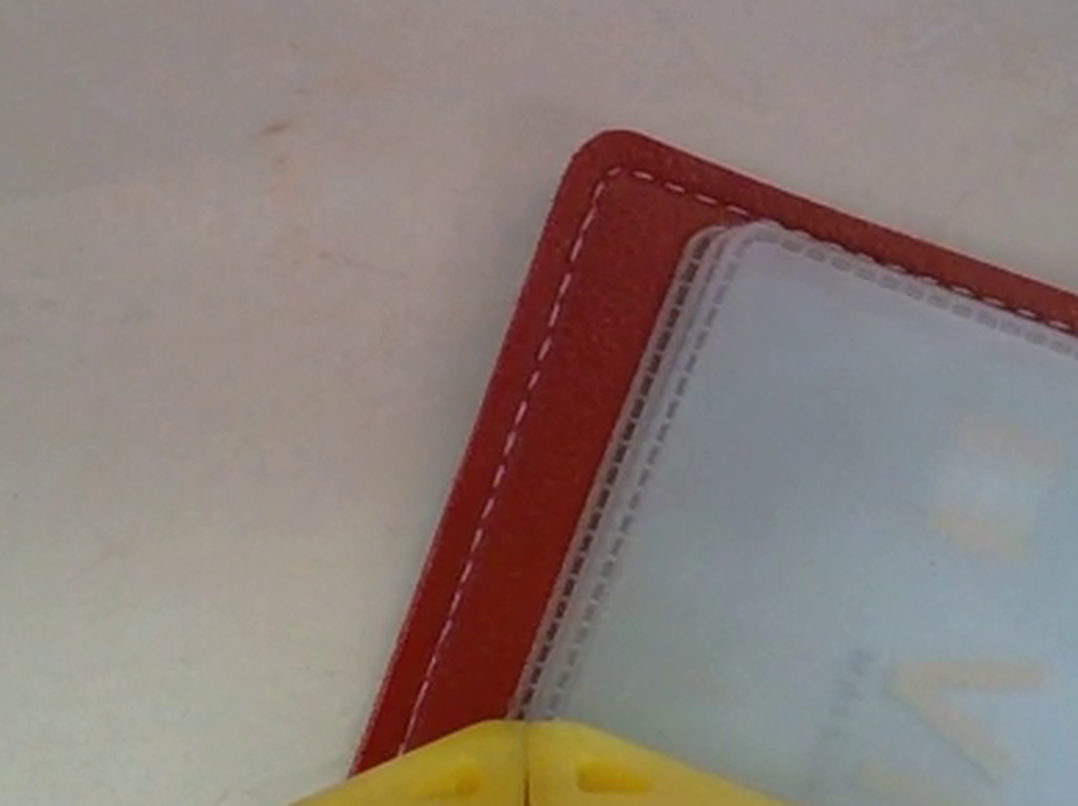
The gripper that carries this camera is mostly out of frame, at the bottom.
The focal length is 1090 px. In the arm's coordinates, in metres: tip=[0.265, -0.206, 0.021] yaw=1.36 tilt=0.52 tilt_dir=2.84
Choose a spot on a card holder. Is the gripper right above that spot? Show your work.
Card holder: pixel (566, 405)
Where the gripper would land: (525, 754)
Error right in the picture ≈ 0.004 m
Error up in the picture ≈ 0.031 m
Picture right, in the arm's axes = (cos(yaw), sin(yaw)) = (cos(1.36), sin(1.36)) = (0.209, 0.978)
Picture up, in the arm's axes = (-sin(yaw), cos(yaw)) = (-0.978, 0.209)
Move = error right × picture right + error up × picture up = 0.004 × (0.209, 0.978) + 0.031 × (-0.978, 0.209) = (-0.029, 0.010) m
Target = tip + move = (0.265, -0.206) + (-0.029, 0.010) = (0.236, -0.196) m
Distance to move = √((-0.029)² + 0.010²) = 0.031 m
Lined up (within 0.02 m)? 0.031 ≥ 0.02, so no
